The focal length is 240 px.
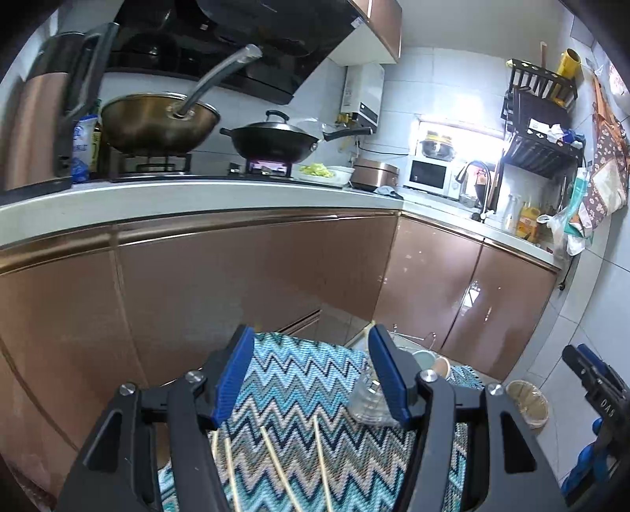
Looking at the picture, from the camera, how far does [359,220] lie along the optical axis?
31.46 inches

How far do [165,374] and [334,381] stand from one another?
339 mm

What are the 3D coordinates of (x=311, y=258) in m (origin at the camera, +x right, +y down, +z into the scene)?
(-0.002, -0.018, 0.643)

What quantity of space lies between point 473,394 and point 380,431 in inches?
14.24

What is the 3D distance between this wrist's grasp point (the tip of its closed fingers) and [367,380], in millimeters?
269

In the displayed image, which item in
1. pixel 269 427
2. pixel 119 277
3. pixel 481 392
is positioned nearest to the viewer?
pixel 481 392

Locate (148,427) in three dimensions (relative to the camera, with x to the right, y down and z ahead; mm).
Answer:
(-61, 61, 59)

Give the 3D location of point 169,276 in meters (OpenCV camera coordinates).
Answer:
(-0.226, 0.018, 0.334)

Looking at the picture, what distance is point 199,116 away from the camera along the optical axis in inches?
16.09

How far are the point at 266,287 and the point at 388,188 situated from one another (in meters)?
1.036

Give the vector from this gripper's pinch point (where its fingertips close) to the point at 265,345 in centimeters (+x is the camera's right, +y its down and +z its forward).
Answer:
(-10.4, 14.6, 38.1)

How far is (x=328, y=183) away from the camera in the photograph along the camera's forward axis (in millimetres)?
1105

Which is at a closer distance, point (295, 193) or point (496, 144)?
point (295, 193)

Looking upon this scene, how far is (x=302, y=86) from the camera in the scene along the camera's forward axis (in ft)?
3.491

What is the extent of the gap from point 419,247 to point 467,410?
115.9 centimetres

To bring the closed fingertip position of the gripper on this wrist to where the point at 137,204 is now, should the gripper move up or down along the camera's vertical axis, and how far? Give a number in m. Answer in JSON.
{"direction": "up", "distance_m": 0.115}

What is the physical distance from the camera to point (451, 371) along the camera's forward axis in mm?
488

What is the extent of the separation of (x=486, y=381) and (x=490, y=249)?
2.384 ft

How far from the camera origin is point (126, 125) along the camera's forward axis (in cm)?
32.5

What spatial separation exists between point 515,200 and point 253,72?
1.639m

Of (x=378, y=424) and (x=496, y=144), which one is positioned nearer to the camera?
(x=378, y=424)

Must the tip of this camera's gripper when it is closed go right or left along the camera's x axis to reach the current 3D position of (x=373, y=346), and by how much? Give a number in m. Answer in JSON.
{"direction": "right", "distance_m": 0.031}

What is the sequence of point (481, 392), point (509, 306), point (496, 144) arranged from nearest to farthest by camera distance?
point (481, 392) < point (509, 306) < point (496, 144)

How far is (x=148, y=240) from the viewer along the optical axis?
0.943 ft

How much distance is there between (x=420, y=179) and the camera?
1.498 m

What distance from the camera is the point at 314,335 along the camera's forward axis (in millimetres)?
825

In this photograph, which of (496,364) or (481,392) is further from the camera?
(496,364)
